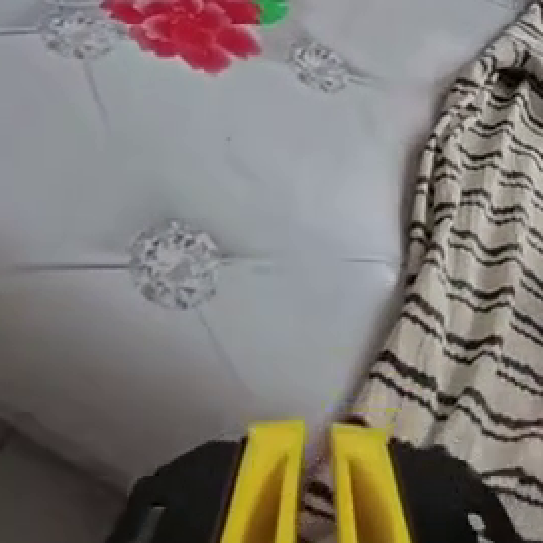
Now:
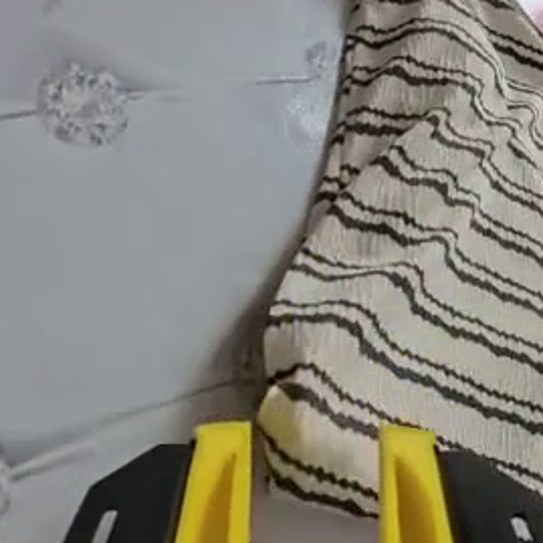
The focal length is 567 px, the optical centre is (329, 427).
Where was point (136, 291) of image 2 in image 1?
[423, 46]
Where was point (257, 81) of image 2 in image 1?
[484, 1]
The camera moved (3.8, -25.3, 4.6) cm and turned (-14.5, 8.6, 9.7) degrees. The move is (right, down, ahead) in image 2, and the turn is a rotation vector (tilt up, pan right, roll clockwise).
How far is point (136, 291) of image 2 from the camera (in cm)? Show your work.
Same point in image 1: (423, 46)
Lens distortion: too large to triangulate
Depth by eye ≈ 18.5 cm
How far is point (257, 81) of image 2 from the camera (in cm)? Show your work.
Same point in image 1: (484, 1)
Lens distortion: too large to triangulate
Depth by eye ≈ 21.2 cm
